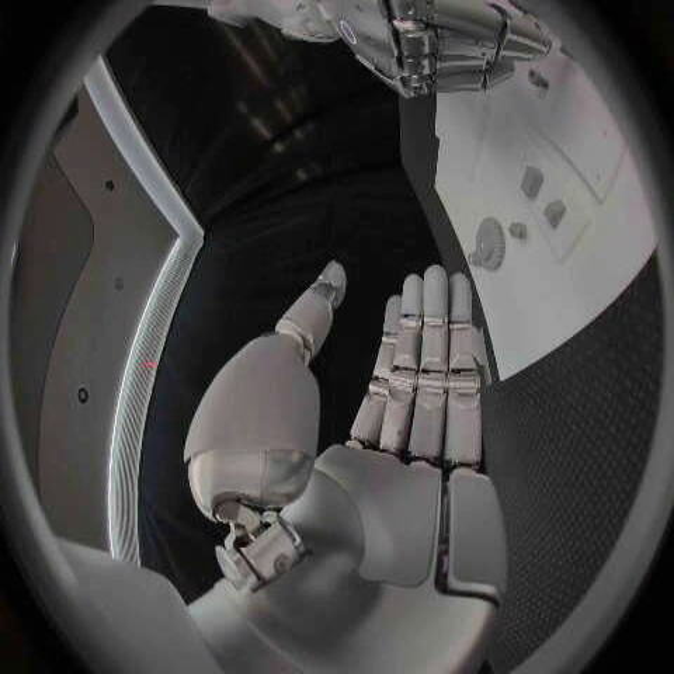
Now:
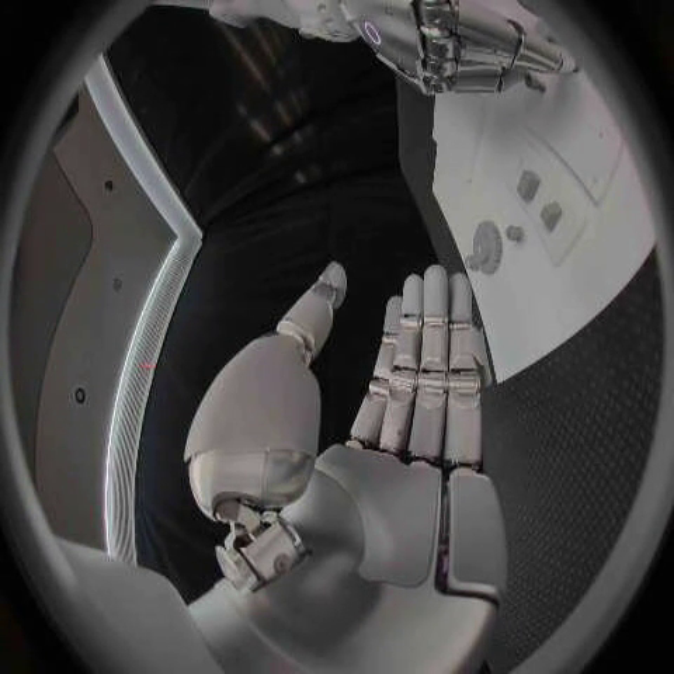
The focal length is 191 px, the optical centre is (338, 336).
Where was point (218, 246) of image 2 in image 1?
[219, 245]
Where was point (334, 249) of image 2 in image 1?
[335, 247]
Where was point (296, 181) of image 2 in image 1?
[298, 179]
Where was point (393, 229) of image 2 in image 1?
[395, 226]
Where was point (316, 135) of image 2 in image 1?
[317, 132]
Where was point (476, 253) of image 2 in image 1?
[479, 250]
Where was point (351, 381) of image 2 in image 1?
[352, 381]
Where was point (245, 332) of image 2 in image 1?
[247, 329]
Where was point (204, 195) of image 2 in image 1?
[205, 194]
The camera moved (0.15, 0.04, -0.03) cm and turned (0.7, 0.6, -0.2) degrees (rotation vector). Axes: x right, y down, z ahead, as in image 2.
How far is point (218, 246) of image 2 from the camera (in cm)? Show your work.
Same point in image 1: (219, 245)
Lens distortion: too large to triangulate
Depth by eye ≈ 160.3 cm
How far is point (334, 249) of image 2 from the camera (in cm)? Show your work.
Same point in image 1: (335, 247)
Lens distortion: too large to triangulate
Depth by eye ≈ 111.0 cm
